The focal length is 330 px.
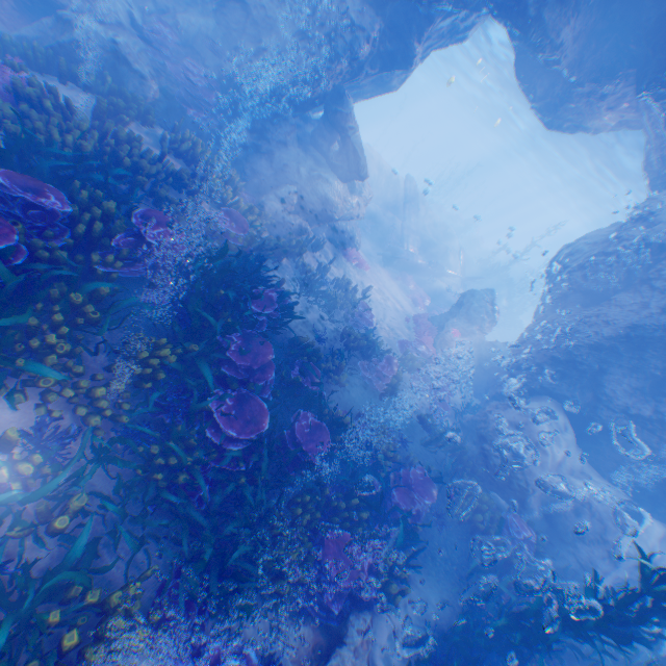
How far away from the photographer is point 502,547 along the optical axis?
8.45m

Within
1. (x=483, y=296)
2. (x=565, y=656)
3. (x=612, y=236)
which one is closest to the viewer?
(x=565, y=656)

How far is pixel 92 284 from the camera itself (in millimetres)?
4785

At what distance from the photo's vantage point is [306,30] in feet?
37.0

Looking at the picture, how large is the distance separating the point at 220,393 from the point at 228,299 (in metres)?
2.12

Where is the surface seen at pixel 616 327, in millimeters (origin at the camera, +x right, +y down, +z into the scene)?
(8642, -174, 10148)

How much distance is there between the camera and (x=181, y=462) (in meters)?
5.40

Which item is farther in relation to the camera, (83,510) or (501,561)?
(501,561)

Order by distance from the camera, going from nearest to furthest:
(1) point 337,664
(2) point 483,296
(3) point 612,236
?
1. (1) point 337,664
2. (3) point 612,236
3. (2) point 483,296

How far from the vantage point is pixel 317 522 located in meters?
6.84

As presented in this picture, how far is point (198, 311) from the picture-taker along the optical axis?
6113 millimetres

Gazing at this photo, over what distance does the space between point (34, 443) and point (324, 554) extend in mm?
4987

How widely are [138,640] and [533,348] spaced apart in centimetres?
1311

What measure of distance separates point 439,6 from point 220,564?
15265mm

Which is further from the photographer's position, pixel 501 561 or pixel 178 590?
pixel 501 561

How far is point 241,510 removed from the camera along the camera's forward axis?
5.95 metres

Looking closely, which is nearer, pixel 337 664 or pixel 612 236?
pixel 337 664

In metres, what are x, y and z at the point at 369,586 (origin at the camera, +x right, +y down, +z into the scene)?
(0.72, 4.94, 6.49)

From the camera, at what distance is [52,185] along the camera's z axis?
5664 millimetres

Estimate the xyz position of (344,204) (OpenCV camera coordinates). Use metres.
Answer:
(0.51, -5.48, 14.19)

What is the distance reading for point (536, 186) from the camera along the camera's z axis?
57.6 m

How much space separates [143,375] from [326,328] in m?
7.15

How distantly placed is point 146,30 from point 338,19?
6.99 metres
